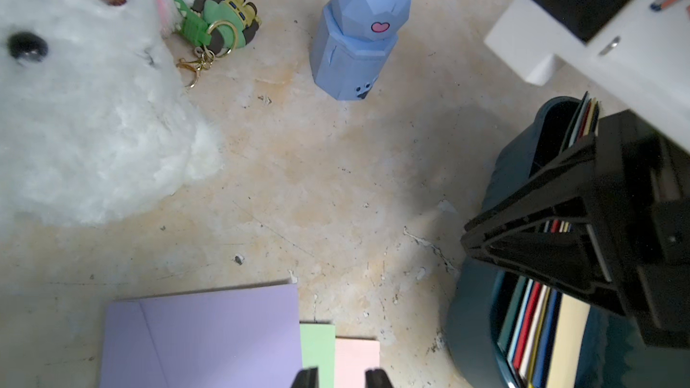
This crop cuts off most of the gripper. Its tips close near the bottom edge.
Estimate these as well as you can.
Determine the left-right offset of the small light-blue toy at (364, 22) from the fingertips.
Looks like 1.3 cm right.
Say the depth of the green keychain at (220, 20).
That's 24.7 cm.
For the next grasp on the green keychain at (220, 20), shift left or shift right?
Should be left.
